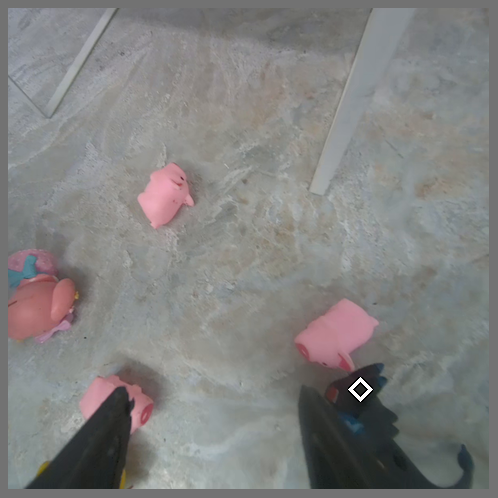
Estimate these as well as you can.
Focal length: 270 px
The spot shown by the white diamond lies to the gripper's right.
